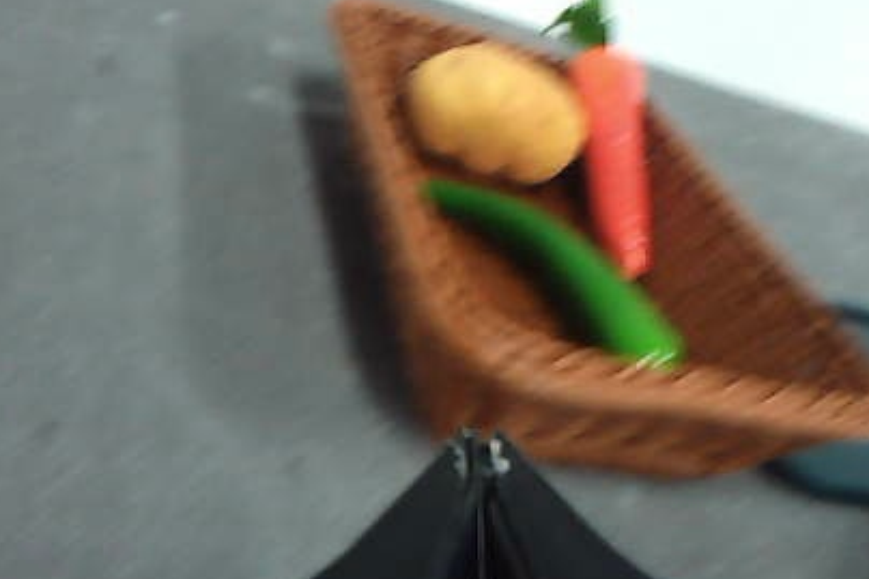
the yellow-orange fruit at pixel column 497, row 113 width (real) ... 6.6 cm.
the basket distance from lens ... 42.5 cm.
the pepper at pixel column 562, row 270 distance from the red-orange fruit at pixel column 616, row 158 ... 10.3 cm.
distance camera to the red-orange fruit at pixel column 616, row 158 ... 48.8 cm.
